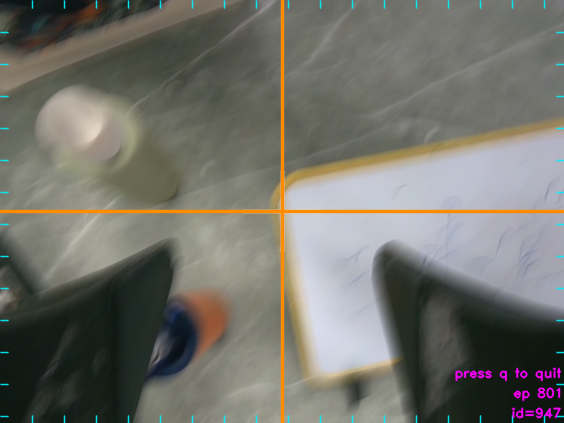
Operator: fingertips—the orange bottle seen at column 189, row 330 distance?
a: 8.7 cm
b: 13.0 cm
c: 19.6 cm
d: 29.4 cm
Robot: b: 13.0 cm
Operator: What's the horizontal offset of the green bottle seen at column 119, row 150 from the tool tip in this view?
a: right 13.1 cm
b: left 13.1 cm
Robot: b: left 13.1 cm
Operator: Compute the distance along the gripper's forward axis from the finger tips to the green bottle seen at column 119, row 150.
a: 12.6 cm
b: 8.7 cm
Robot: a: 12.6 cm
